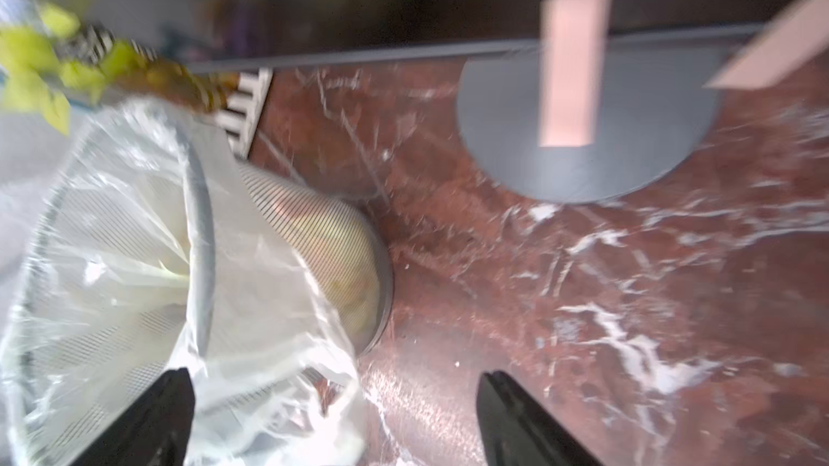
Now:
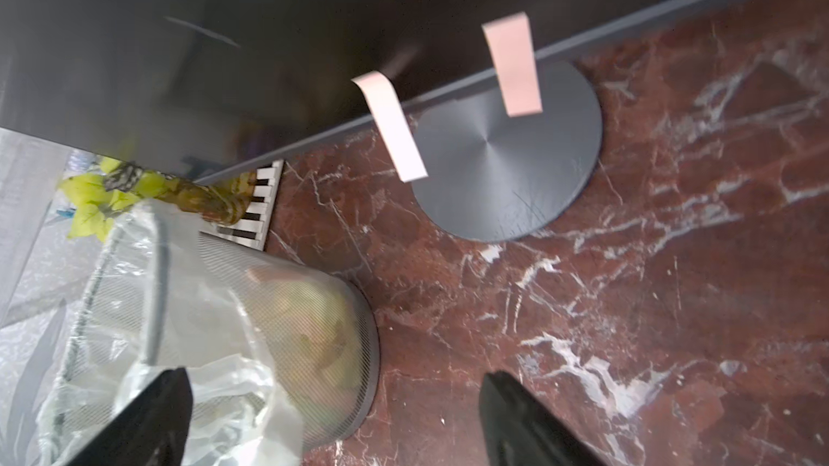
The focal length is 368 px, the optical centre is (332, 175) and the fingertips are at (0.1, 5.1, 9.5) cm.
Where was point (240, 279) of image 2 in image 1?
[271, 217]
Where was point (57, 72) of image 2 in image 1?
out of view
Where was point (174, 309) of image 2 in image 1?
[227, 278]
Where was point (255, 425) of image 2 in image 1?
[327, 415]
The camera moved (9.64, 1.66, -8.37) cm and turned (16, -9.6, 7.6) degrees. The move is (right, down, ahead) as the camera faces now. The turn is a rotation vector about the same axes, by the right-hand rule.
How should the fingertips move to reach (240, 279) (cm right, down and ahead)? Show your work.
In image 1: (271, 217)
Lens distortion: small
With the camera's turn undone = (271, 217) rotated by (-16, 9.6, -7.6) degrees = (345, 330)
Shift in x = 345 - 240 = 105 px
Pixels from centre = 345 - 332 = 13 px
Depth = (focal length · move right - pixels from centre · move ahead) / shift = (368 · 9.64 - 13 · (-8.37)) / 105 = (3547.52 - (-108.81)) / 105 = 3656.33 / 105 = 34.8 cm
Right of the camera ≈ -8.7 cm
Down from the camera ≈ 9.2 cm
From the fingertips = (right, down, depth) - fingertips = (-8.7, 9.2, 34.8) - (0.1, 5.1, 9.5) = (-8.8, 4.1, 25.3) cm
Would the fingertips close on that exact spot? no
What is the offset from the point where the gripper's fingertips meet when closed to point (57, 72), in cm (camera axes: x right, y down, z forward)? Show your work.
In image 1: out of view, so can't triangulate
Depth by eye ≈ 25.0 cm
Right of the camera ≈ -18.7 cm
Down from the camera ≈ -6.5 cm
From the fingertips = (right, down, depth) - fingertips = (-18.7, -6.5, 25.0) - (0.1, 5.1, 9.5) = (-18.8, -11.6, 15.5) cm
Would the fingertips close on that exact spot? no
